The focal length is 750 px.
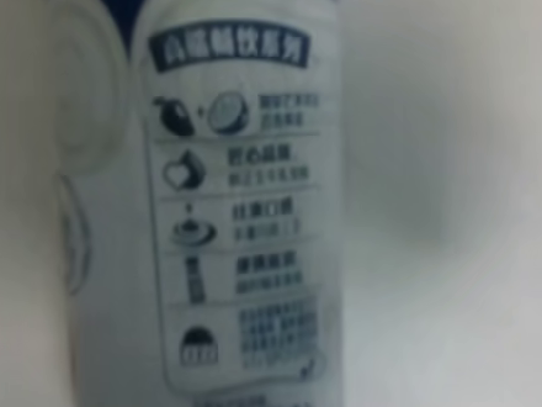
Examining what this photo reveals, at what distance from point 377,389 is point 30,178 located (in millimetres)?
88

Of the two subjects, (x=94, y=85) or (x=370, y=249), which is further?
(x=370, y=249)

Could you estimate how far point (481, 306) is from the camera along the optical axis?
0.167 meters

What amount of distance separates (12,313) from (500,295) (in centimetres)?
10.7

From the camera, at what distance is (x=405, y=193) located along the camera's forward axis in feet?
0.535

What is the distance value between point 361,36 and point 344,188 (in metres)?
0.031

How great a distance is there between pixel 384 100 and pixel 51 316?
85 millimetres

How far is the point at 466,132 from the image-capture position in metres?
0.162

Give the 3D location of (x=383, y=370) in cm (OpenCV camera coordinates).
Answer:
(2.5, 3.8, 16.8)

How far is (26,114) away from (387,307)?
0.086 m

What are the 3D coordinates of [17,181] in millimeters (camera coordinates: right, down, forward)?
(-52, -4, 161)

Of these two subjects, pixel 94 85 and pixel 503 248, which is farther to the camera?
pixel 503 248

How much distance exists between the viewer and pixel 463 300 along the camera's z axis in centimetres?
16.7

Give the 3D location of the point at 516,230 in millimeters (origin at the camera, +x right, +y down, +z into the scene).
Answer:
(54, 6, 165)

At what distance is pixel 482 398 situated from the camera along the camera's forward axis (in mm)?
170

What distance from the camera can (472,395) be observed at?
17.0 cm

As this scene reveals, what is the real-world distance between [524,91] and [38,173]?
0.338ft

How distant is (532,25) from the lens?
0.159 meters

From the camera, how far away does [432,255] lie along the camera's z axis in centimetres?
16.5

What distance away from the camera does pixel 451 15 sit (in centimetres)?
15.8

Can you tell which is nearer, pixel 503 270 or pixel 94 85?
pixel 94 85
